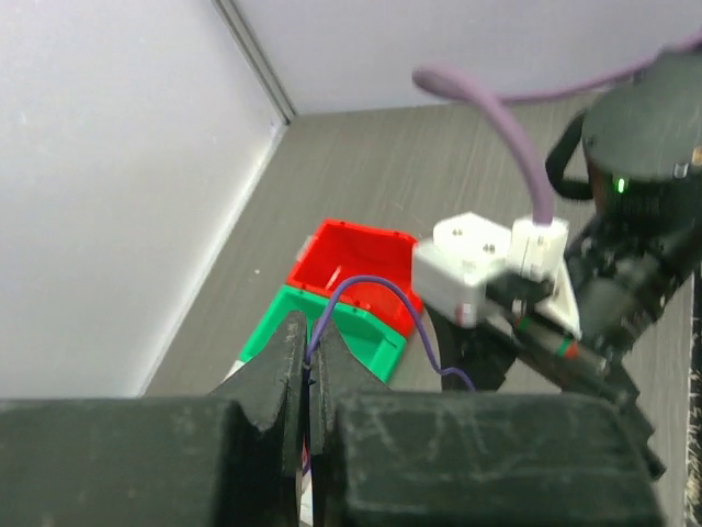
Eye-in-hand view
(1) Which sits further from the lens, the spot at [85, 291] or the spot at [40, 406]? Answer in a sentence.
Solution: The farther one is the spot at [85, 291].
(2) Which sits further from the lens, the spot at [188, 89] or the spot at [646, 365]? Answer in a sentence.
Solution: The farther one is the spot at [188, 89].
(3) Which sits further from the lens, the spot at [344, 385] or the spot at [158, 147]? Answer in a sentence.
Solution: The farther one is the spot at [158, 147].
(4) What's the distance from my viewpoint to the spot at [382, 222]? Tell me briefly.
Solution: 30.4 inches or so.
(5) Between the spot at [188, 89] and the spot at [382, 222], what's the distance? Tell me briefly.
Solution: Roughly 16.3 inches in a straight line.
